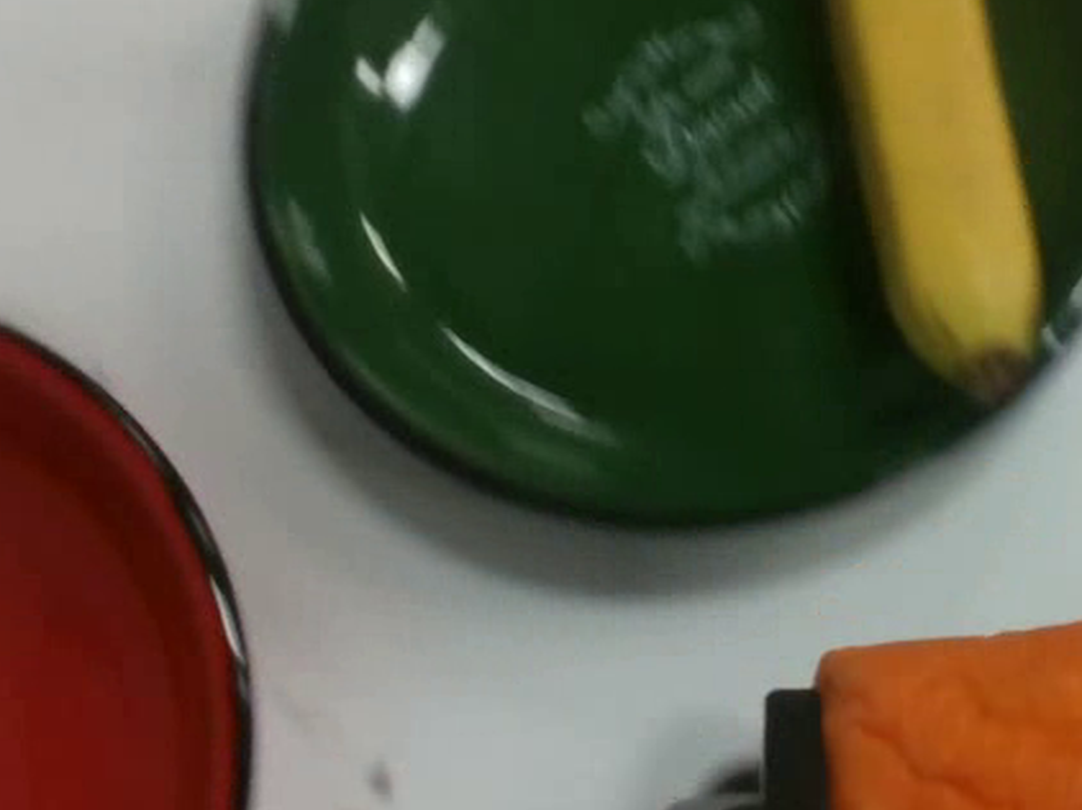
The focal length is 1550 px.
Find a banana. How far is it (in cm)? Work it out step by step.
Location: (939, 173)
Opposite edges: (858, 149), (1009, 120)
Size in the image = sqrt((1009 - 858)**2 + (149 - 120)**2) = 154 px
Physical size ~ 3.6 cm
Depth = focal length * physical size / size in the image = 1550 * 3.6 / 154 = 36.2 cm
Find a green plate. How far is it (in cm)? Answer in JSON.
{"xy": [565, 229], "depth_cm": 39.5}
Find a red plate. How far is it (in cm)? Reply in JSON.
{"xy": [80, 652], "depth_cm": 37.4}
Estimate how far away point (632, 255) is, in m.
0.393
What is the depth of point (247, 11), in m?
0.422
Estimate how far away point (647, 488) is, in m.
0.363
